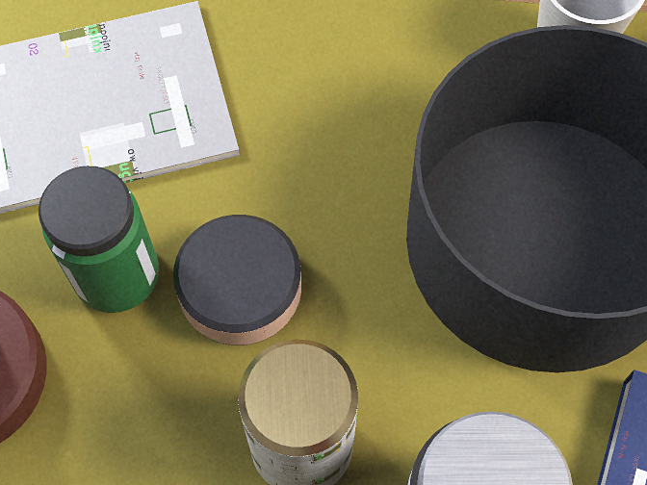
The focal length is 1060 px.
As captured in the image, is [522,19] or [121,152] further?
[522,19]

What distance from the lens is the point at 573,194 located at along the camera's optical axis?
2.496 ft

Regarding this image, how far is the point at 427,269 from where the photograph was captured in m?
0.688

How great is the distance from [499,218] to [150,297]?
250 mm

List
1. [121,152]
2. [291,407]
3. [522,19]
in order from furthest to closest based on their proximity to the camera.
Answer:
[522,19]
[121,152]
[291,407]

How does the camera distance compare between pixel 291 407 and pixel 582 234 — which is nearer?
pixel 291 407

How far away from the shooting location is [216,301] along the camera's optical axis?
0.695 metres

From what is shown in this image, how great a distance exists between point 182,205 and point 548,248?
260 millimetres

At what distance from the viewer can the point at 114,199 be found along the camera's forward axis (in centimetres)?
64.0

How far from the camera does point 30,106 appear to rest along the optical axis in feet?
2.574

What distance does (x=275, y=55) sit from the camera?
81.3 cm

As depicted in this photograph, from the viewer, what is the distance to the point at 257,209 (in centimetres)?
76.1

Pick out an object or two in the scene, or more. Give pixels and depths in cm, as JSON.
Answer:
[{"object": "jar", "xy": [99, 238], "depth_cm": 63.0}, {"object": "can", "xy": [238, 279], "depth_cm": 70.1}, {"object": "book", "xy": [86, 107], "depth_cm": 78.4}, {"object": "pot", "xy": [571, 194], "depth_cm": 76.1}]

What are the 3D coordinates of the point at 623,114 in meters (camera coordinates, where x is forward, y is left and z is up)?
(0.745, -0.209, 0.090)

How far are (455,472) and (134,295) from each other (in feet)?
0.868

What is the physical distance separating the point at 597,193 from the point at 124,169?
1.110ft

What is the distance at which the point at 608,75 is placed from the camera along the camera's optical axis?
71.9 centimetres

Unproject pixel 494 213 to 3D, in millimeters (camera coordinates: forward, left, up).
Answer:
(755, -121, 21)
